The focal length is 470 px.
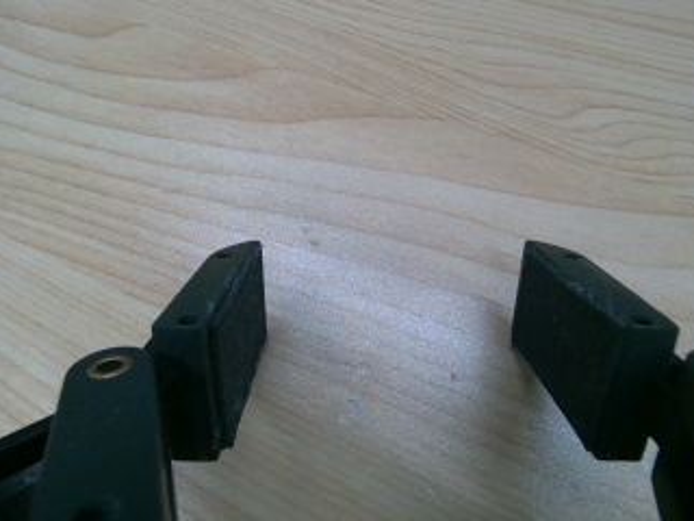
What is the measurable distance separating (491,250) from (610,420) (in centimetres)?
6.0

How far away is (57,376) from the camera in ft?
0.36

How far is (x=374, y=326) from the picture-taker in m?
0.12

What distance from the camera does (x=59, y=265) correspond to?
0.407 feet

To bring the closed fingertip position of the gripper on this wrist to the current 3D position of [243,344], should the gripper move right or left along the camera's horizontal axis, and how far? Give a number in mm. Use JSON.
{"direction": "left", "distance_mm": 28}

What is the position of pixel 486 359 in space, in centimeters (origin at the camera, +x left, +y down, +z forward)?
(-3.3, 2.3, 11.2)

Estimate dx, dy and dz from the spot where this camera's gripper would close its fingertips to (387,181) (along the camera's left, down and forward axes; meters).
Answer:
(-0.001, -0.029, 0.022)

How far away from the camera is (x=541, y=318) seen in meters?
0.09

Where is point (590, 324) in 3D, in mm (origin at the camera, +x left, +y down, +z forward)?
(-39, 10, 74)

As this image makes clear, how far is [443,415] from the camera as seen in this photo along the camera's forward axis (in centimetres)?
10.6

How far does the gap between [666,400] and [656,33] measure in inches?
5.92

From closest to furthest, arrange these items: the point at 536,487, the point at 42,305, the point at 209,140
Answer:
the point at 536,487, the point at 42,305, the point at 209,140

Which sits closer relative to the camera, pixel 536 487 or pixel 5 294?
pixel 536 487

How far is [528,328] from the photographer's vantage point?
9.4cm

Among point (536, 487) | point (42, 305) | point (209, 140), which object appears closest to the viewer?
point (536, 487)

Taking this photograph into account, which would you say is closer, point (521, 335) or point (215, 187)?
point (521, 335)

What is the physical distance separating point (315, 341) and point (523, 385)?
0.05m

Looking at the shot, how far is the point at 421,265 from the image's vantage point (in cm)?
12.3

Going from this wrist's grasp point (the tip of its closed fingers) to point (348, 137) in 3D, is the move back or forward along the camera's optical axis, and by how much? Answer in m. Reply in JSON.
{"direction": "forward", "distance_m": 0.029}

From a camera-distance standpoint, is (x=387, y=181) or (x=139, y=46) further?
(x=139, y=46)

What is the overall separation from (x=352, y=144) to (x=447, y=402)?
0.08 meters

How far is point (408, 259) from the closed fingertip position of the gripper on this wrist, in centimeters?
1.5

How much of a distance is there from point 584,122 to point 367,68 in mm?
70

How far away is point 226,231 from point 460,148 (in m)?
0.07

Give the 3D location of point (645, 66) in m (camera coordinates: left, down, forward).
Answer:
(-0.099, -0.065, 0.154)

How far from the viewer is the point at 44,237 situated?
128 millimetres

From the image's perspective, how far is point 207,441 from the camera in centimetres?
7.1
